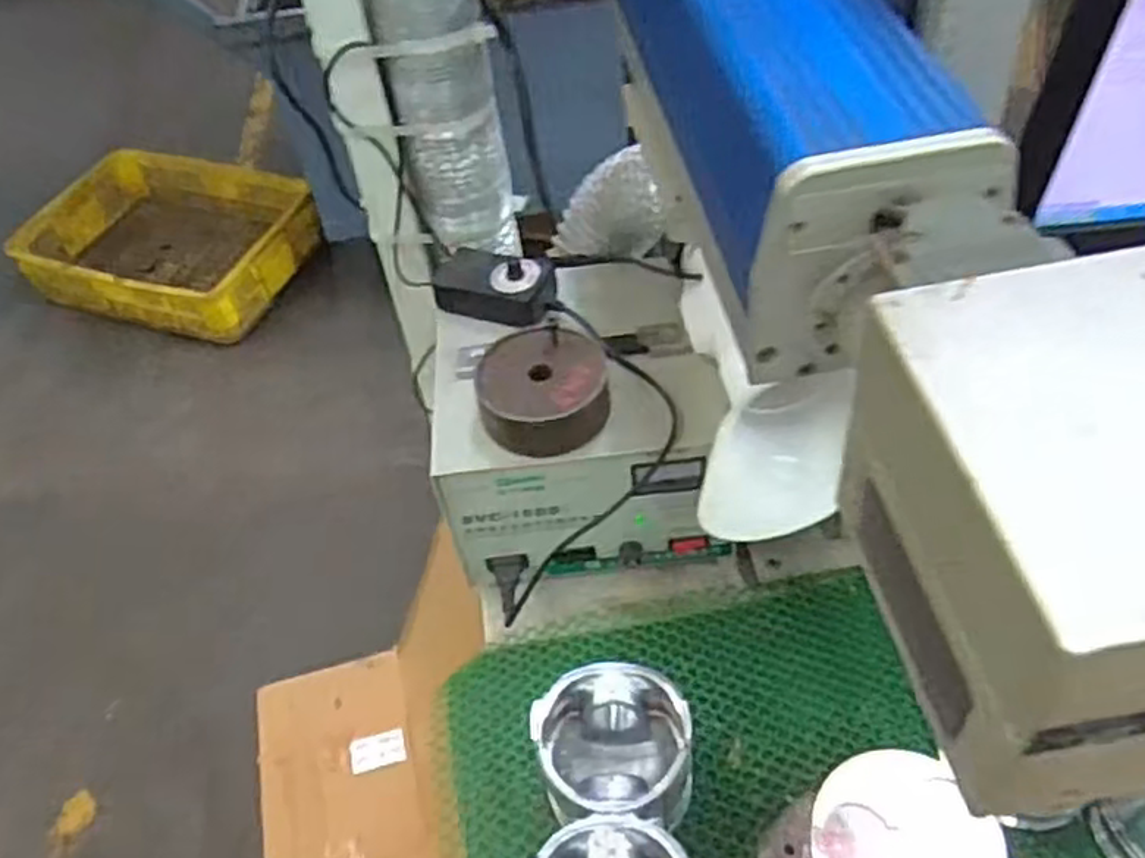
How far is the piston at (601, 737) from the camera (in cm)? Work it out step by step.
Edge pixels: (611, 662), (611, 814)
Physical size ≈ 9.3 cm
Apparent size = 814 − 662 = 152 px
Focal length ≈ 950 px
Distance from the camera = focal length × physical size / apparent size = 950 × 9.3 / 152 = 58.1 cm
